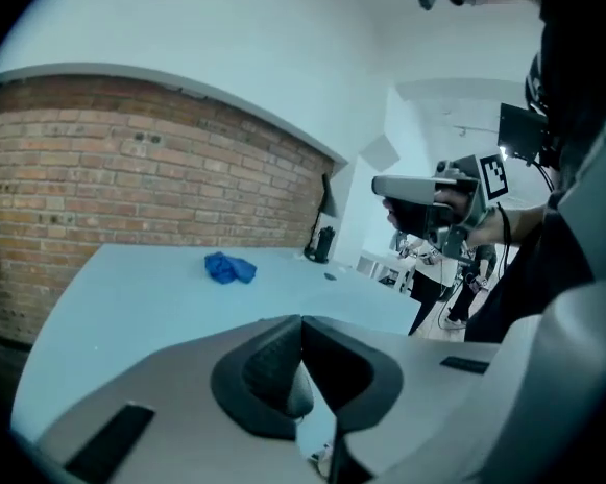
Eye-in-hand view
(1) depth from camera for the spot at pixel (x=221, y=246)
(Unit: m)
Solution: 0.750 m
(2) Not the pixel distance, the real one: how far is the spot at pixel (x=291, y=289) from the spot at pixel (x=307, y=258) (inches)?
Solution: 14.6 in
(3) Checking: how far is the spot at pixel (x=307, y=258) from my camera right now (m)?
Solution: 0.916 m
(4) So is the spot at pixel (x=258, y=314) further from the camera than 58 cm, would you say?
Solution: Nope
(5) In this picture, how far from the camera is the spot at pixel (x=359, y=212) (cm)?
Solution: 116.0 cm
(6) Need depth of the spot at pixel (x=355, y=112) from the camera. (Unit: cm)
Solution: 88.0 cm
